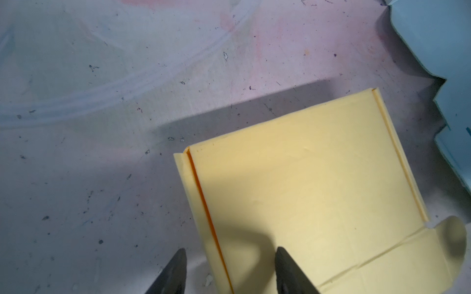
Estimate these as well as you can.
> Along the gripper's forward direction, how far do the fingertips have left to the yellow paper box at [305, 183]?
27 mm
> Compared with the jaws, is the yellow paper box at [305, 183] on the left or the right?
Right
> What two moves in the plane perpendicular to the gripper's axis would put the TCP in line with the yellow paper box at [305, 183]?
50 mm to the right, 27 mm up
